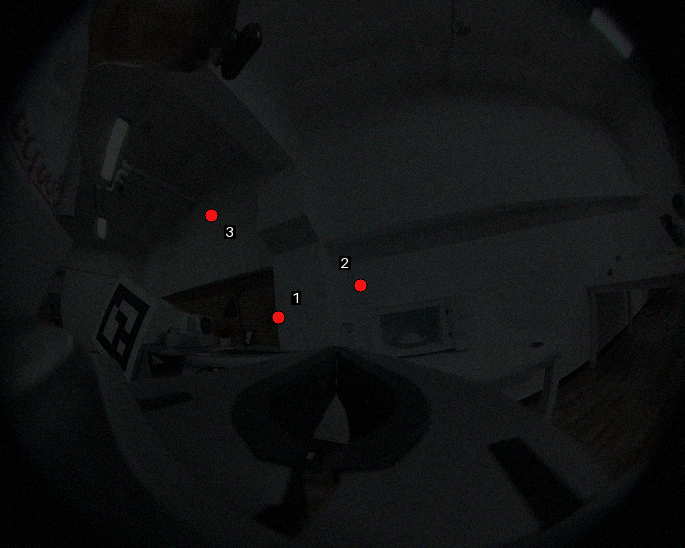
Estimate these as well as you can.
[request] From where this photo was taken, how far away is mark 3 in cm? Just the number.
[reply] 169.5
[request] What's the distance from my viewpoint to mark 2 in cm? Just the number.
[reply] 111.1
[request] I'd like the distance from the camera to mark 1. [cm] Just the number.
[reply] 107.3
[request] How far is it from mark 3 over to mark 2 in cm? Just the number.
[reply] 205.3
